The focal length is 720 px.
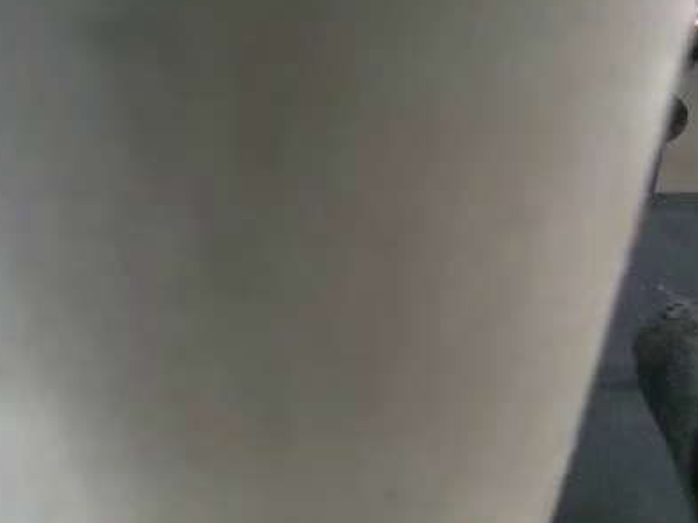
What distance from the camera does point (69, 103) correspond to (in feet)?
0.136

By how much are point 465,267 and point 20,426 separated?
3.4 cm

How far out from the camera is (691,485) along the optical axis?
0.266ft

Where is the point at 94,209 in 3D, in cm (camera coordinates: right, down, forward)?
(-1.6, -0.3, 4.4)

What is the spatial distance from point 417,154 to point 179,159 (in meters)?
0.014

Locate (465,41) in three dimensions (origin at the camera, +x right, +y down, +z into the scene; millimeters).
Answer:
(7, -13, 44)

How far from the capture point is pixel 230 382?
4.7 cm

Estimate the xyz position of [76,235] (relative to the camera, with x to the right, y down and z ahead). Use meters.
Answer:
(-0.017, -0.002, 0.044)

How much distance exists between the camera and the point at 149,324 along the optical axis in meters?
0.047

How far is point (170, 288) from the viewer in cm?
4.6

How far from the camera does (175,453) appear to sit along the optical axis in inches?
2.06

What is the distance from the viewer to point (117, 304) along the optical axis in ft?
0.153

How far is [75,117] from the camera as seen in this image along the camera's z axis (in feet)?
0.137

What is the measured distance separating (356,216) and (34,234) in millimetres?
20

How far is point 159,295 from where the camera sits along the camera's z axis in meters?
0.046
